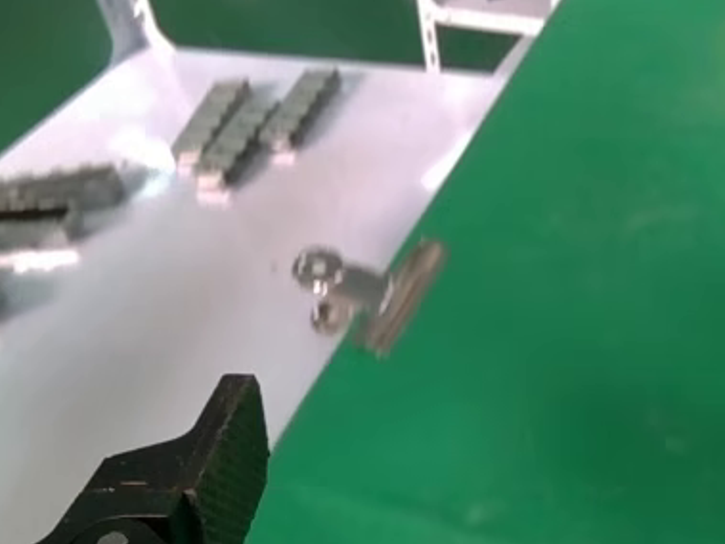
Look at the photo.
Taking depth into account, what's the distance between pixel column 571, row 366 and pixel column 496, row 483 in cm?
=> Somewhere around 6.6 centimeters.
depth from camera for pixel column 44, row 158
Answer in cm.
=> The camera is 81.2 centimeters from pixel column 44, row 158.
What's the range from the camera to pixel column 571, row 366 in cm?
=> 35.4 centimeters from the camera.
In this picture, how far from the camera is pixel column 352, row 539 in cm?
=> Its depth is about 31.7 centimeters.
What distance is there between pixel column 352, row 539 and pixel column 364, row 48 in cm?
=> 248.9 centimeters or so.
Pixel column 364, row 48 farther than pixel column 496, row 483 by in cm?
=> Pixel column 364, row 48 sits 235.6 centimeters further back.
